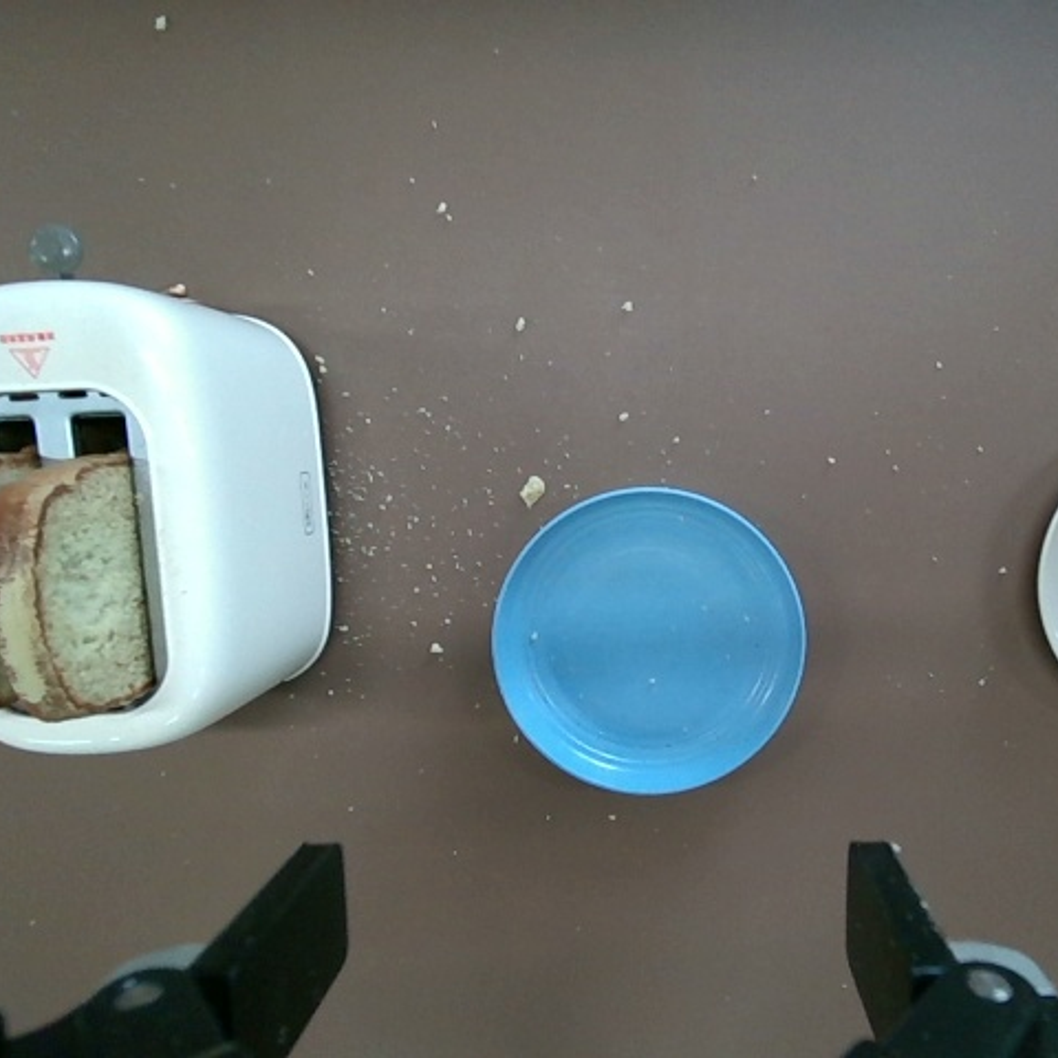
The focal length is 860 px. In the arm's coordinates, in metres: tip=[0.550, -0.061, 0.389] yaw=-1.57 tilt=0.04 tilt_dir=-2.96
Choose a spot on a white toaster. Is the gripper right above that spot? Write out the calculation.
White toaster: pixel (69, 369)
Going straight down, the gripper lands at: (632, 556)
Offset right in the picture ≈ -0.249 m
Offset up in the picture ≈ 0.113 m
Picture right, in the arm's axes = (cos(yaw), sin(yaw)) = (cos(-1.57), sin(-1.57)) = (0.001, -1.000)
Picture up, in the arm's axes = (-sin(yaw), cos(yaw)) = (1.000, 0.001)
Move = offset right × picture right + offset up × picture up = -0.249 × (0.001, -1.000) + 0.113 × (1.000, 0.001) = (0.113, 0.249) m
Target = tip + move = (0.550, -0.061) + (0.113, 0.249) = (0.663, 0.188) m
Distance to move = √(0.113² + 0.249²) = 0.273 m
Lined up (within 0.02 m)? 0.273 ≥ 0.02, so no
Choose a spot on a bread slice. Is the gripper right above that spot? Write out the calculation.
Bread slice: pixel (65, 585)
Going straight down, the gripper lands at: (632, 556)
Offset right in the picture ≈ -0.227 m
Offset up in the picture ≈ 0.024 m (as if seen from straight overhead; perspective puts the point's pixel below the landing spot)
Picture right, in the arm's axes = (cos(yaw), sin(yaw)) = (cos(-1.57), sin(-1.57)) = (0.001, -1.000)
Picture up, in the arm's axes = (-sin(yaw), cos(yaw)) = (1.000, 0.001)
Move = offset right × picture right + offset up × picture up = -0.227 × (0.001, -1.000) + 0.024 × (1.000, 0.001) = (0.024, 0.227) m
Target = tip + move = (0.550, -0.061) + (0.024, 0.227) = (0.574, 0.166) m
Distance to move = √(0.024² + 0.227²) = 0.228 m
Lined up (within 0.02 m)? 0.228 ≥ 0.02, so no
